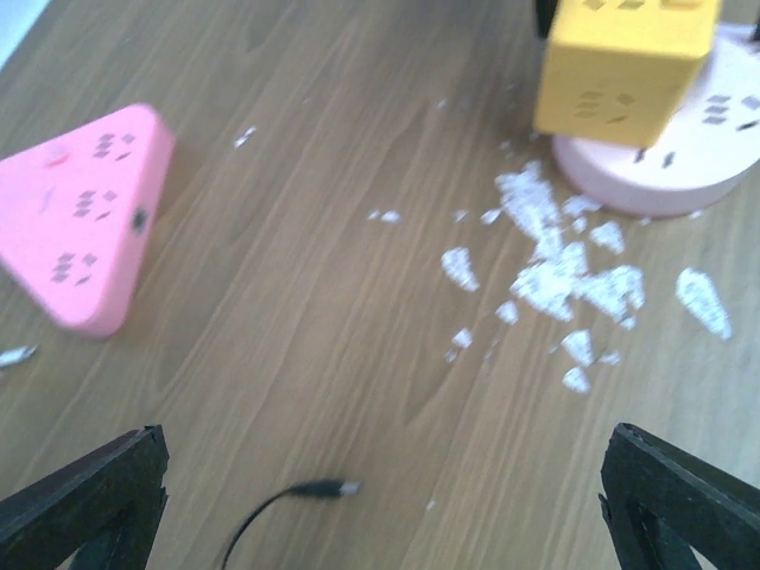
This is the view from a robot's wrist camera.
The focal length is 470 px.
> Find x, y, z, in inches, such that the socket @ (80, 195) is at the fingertip point plus (x, y, z) along the camera axes x right, y down, z forward.
(-7.3, -3.6, 7.4)
